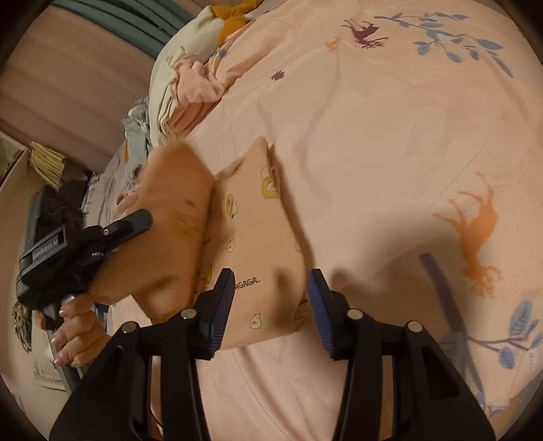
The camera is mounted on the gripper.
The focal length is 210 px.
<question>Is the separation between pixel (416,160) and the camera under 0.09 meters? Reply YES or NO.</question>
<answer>NO</answer>
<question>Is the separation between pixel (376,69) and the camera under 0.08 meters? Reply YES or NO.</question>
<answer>NO</answer>
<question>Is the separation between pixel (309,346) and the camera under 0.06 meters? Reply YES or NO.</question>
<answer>NO</answer>
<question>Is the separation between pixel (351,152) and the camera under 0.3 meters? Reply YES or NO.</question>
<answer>YES</answer>
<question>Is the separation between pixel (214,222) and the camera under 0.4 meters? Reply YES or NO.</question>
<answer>YES</answer>
